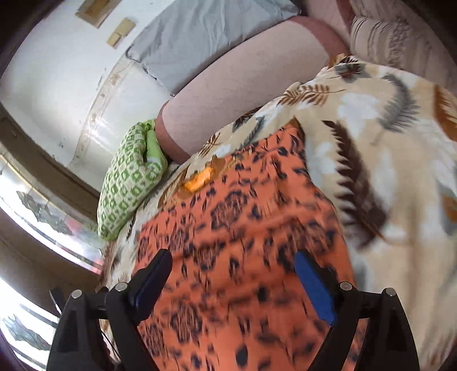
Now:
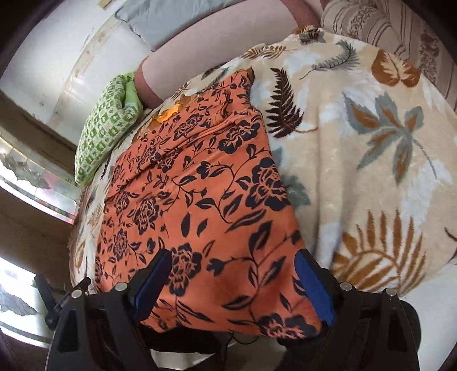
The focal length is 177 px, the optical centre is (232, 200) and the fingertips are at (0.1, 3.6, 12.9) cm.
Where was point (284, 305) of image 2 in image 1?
out of view
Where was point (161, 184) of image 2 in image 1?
[202, 291]
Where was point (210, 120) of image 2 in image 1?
[261, 209]
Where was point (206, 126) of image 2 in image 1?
[256, 218]
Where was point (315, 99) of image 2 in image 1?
[405, 186]
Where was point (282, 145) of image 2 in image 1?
[365, 262]
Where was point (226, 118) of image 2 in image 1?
[284, 207]
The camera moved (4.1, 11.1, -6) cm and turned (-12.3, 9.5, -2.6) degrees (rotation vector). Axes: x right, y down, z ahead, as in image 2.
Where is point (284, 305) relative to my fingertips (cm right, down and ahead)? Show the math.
Match in image 1: out of view, so can't triangulate
Estimated depth ~ 14.2 cm
Right of the camera ~ 5.0 cm
Down from the camera ~ 10.1 cm
Offset = (right, down, depth) - fingertips = (5.0, 10.1, 14.2) - (0.1, 3.6, 12.9) = (4.9, 6.5, 1.3) cm
Would the fingertips close on that exact spot? no
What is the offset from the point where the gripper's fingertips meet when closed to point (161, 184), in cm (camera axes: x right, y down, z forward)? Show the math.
Match in image 1: (202, 291)
Lens distortion: too large to triangulate
Estimated depth ~ 31.6 cm
Right of the camera ~ -13.4 cm
Down from the camera ~ -3.0 cm
Offset = (right, down, depth) - fingertips = (-13.4, -3.0, 31.6) - (0.1, 3.6, 12.9) = (-13.5, -6.6, 18.7) cm
Would the fingertips close on that exact spot? no
